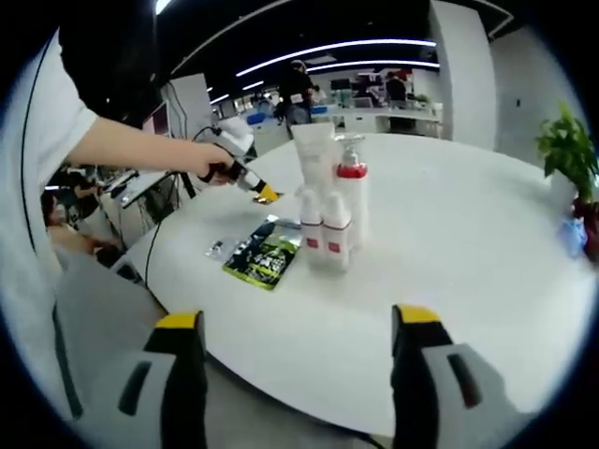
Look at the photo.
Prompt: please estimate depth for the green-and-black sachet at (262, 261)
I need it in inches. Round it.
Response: 12 in.

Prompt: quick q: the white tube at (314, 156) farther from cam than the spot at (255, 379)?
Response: Yes.

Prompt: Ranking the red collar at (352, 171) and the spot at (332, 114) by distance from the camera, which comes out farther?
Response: The spot at (332, 114).

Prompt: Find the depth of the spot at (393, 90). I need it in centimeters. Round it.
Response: 289 cm.

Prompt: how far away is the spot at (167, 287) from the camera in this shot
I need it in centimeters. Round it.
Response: 29 cm.

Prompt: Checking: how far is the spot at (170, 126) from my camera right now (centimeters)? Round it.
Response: 51 cm.

